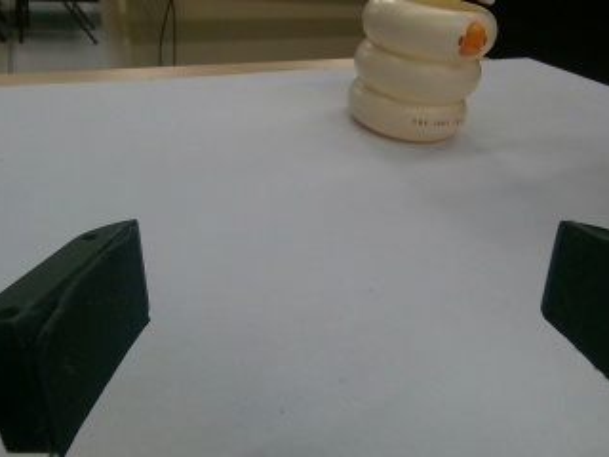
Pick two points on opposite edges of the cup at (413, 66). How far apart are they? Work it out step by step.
Actual size ≈ 9.8 cm
Opposite edges: (354, 55), (478, 79)
Apparent size = √((478 − 354)² + (79 − 55)²) = 126 px
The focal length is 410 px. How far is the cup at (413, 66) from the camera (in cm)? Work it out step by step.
Distance = focal length × actual size ÷ apparent size = 410 × 9.8 ÷ 126 = 31.9 cm
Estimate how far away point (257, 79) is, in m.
0.43
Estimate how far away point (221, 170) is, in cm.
27.3
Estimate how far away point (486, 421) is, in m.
0.15
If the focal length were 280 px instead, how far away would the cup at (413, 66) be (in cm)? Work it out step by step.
Distance = focal length × actual size ÷ apparent size = 280 × 9.8 ÷ 126 = 21.8 cm
